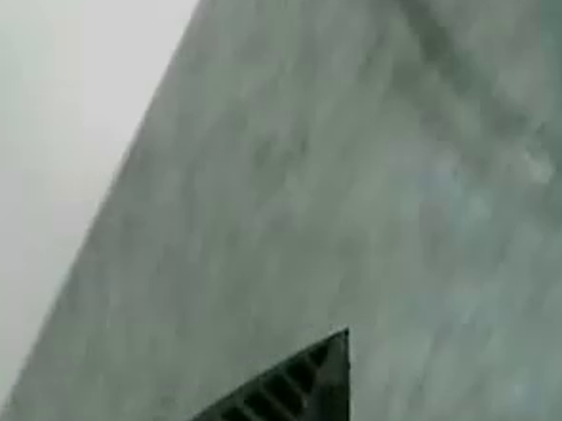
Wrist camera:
Operator: What's the z-distance of pixel 143,235 from the camera in mm? Digits only.
Robot: 318
Operator: Pixel 505,391 — depth in mm? Digits only.
Robot: 221
Operator: What's the 3D distance pixel 404,406 to pixel 547,4 in mm? Digits only.
Robot: 117
Operator: Does the camera see pixel 547,4 at a greater distance than pixel 349,261?
Robot: no
Operator: Give an estimate of the distance between pixel 505,391 and pixel 349,261. Use mm. Digits only.
Robot: 62
Operator: I'd like the distance from the camera to pixel 67,305. Use mm. Digits only.
Robot: 344
